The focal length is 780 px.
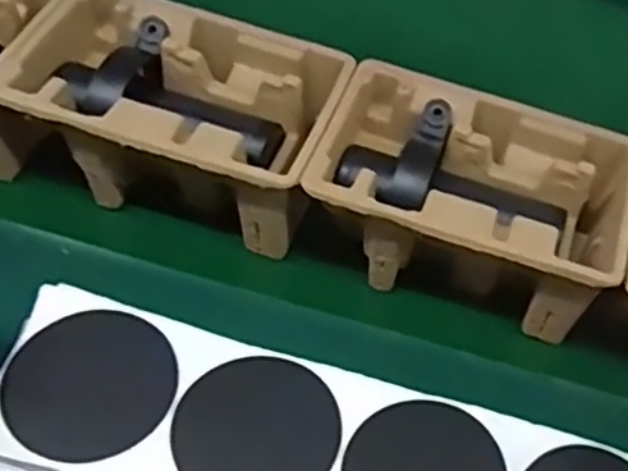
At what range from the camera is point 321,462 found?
441 mm

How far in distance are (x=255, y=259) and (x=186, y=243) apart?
0.056m

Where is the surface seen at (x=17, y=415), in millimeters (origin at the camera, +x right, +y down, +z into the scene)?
(-163, 101, 453)

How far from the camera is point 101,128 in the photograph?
1.822 feet

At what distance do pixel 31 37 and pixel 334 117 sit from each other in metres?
0.231

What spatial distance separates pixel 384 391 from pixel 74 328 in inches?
7.54

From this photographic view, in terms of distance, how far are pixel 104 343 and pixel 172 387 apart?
2.01 inches

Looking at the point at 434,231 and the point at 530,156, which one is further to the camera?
the point at 530,156

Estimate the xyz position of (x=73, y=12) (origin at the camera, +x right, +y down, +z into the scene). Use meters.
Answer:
(-0.179, -0.168, 0.630)

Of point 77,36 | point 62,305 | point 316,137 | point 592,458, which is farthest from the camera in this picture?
point 77,36

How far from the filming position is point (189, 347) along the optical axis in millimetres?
485

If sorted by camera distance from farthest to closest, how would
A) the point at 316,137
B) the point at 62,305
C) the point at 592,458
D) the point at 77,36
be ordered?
the point at 77,36
the point at 316,137
the point at 62,305
the point at 592,458

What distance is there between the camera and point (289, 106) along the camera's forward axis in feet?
2.014

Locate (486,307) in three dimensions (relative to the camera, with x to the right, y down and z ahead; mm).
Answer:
(139, 58, 611)

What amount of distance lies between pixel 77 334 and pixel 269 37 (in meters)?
0.277

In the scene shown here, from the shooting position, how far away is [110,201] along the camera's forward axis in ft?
2.117

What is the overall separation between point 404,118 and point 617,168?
16.8cm

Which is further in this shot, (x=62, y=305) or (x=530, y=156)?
(x=530, y=156)

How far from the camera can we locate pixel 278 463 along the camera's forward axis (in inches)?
17.37

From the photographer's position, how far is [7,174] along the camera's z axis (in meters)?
0.660

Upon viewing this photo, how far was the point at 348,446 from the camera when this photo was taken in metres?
0.447

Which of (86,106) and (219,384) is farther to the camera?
(86,106)

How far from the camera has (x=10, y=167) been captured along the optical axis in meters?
0.657
